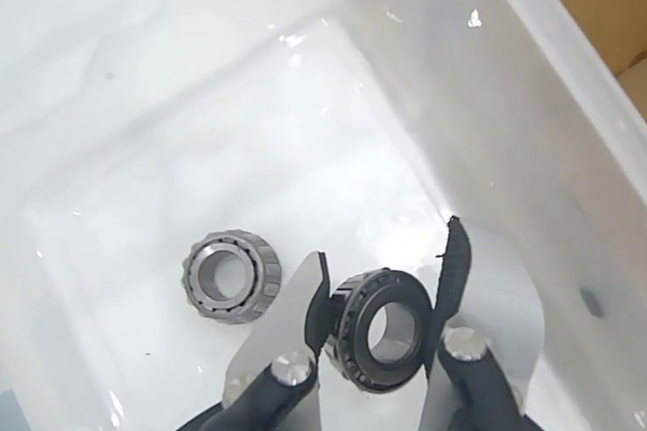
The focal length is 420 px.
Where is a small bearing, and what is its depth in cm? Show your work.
Location: (255, 256)
Opposite edges: (231, 229), (231, 323)
Size in the image = 323 - 229 = 94 px
True size ≈ 3.6 cm
Depth = focal length · true size / size in the image = 420 · 3.6 / 94 = 16.1 cm
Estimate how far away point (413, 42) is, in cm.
13.3
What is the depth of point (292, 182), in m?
0.178
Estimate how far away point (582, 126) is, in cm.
7.7
